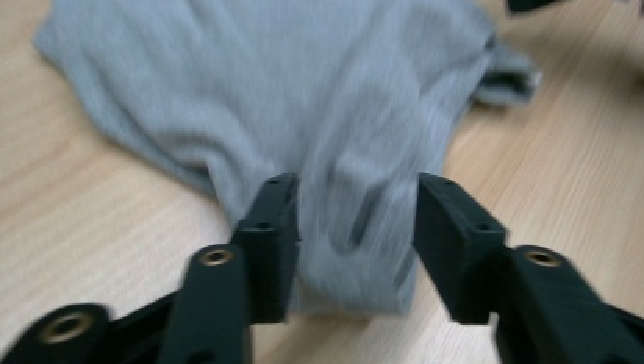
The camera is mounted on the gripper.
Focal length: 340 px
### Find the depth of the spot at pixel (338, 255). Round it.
Approx. 5 in

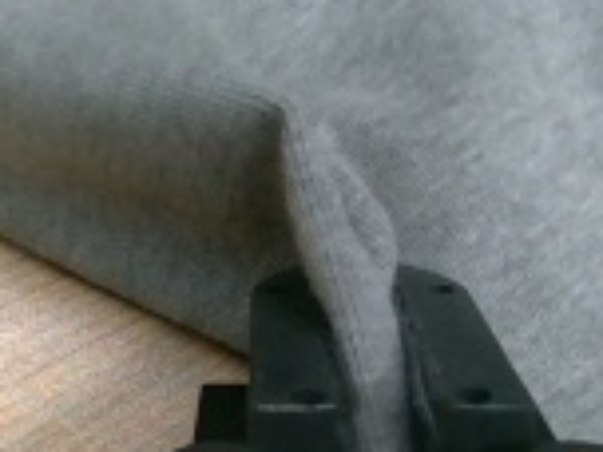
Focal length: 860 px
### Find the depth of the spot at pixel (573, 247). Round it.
Approx. 4 in

